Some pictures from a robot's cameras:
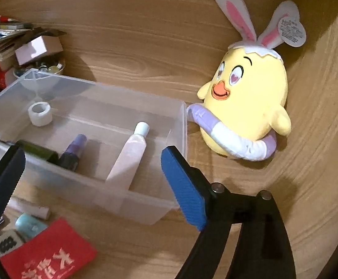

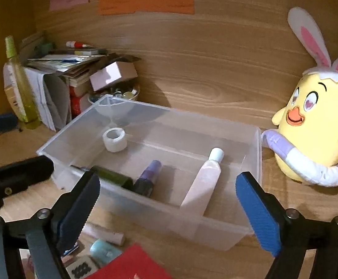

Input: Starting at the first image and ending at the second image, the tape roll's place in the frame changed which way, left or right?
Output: Right.
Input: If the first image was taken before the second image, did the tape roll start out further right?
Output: No.
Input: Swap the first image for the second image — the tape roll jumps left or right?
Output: Right.
